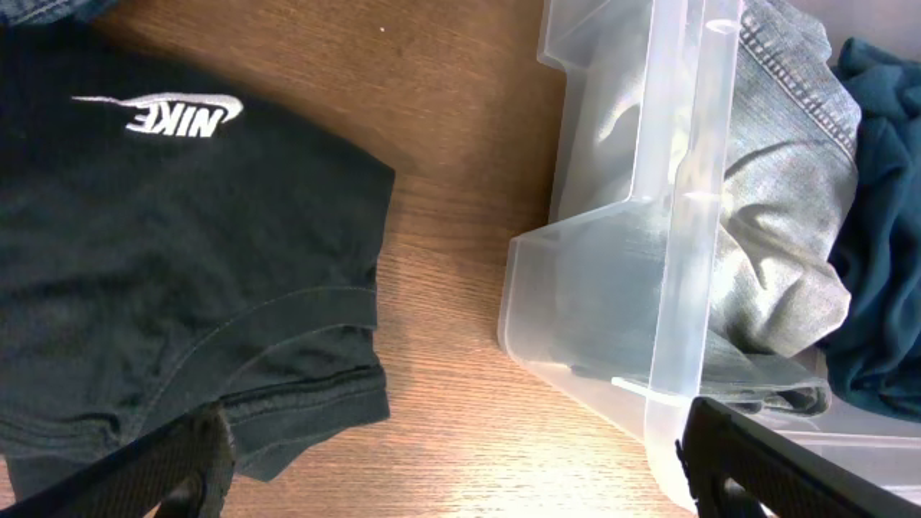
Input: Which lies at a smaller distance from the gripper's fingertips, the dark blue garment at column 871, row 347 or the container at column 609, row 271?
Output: container
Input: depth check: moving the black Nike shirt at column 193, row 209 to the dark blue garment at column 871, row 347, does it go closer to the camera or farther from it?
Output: farther
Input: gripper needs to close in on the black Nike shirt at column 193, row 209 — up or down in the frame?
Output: up
